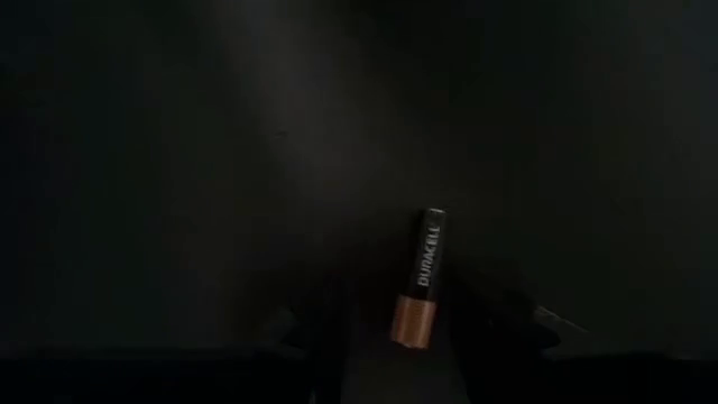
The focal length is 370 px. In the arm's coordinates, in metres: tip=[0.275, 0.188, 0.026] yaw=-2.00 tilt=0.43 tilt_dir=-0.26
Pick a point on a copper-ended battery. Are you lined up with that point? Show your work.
Copper-ended battery: at (419, 293)
Spot straight below the gripper: (396, 256)
Offset right in the picture ≈ 0.008 m
Offset up in the picture ≈ -0.014 m
Picture right, in the arm's axes = (cos(yaw), sin(yaw)) = (cos(-2.00), sin(-2.00)) = (-0.416, -0.909)
Picture up, in the arm's axes = (-sin(yaw), cos(yaw)) = (0.909, -0.416)
Move = offset right × picture right + offset up × picture up = 0.008 × (-0.416, -0.909) + (-0.014) × (0.909, -0.416) = (-0.016, -0.001) m
New position = tip + move = (0.275, 0.188) + (-0.016, -0.001) = (0.259, 0.187) m
Length of the move = √((-0.016)² + (-0.001)²) = 0.016 m
Lined up (within 0.02 m)? 0.016 < 0.02, so yes
